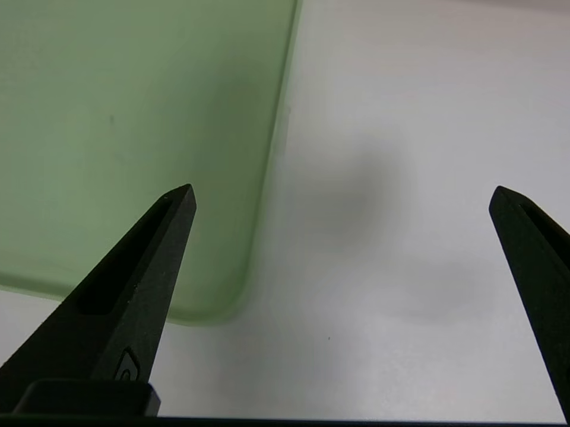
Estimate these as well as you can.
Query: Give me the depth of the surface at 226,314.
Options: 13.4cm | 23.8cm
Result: 23.8cm
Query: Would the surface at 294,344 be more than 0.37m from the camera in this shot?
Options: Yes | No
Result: No
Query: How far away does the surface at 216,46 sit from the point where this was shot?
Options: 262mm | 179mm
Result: 262mm
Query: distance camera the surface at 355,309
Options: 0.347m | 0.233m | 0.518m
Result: 0.233m
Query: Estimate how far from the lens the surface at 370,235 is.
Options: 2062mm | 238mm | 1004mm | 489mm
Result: 238mm
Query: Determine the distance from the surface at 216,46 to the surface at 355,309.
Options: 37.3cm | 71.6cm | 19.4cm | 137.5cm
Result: 19.4cm
